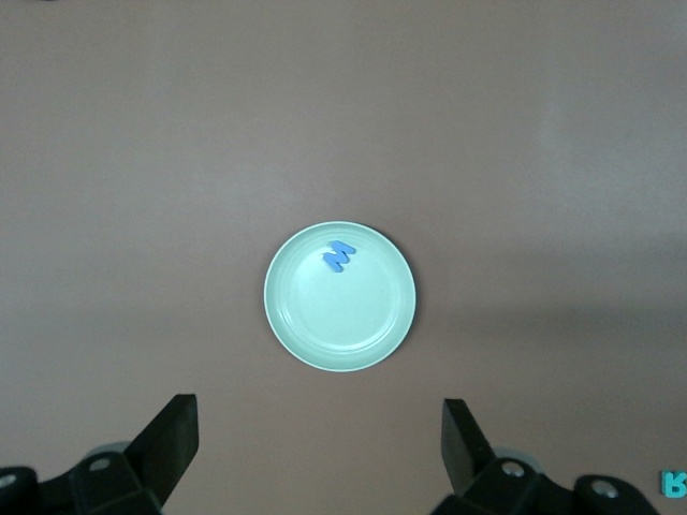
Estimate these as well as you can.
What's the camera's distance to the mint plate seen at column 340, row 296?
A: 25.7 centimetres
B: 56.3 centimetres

B

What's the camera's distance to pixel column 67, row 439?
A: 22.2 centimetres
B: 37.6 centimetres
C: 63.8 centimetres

C

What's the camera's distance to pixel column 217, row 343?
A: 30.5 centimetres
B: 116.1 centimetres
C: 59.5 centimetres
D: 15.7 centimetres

C

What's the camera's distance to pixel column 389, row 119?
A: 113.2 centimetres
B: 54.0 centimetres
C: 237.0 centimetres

B

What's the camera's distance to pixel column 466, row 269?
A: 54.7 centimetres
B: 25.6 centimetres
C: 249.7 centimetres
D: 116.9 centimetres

A

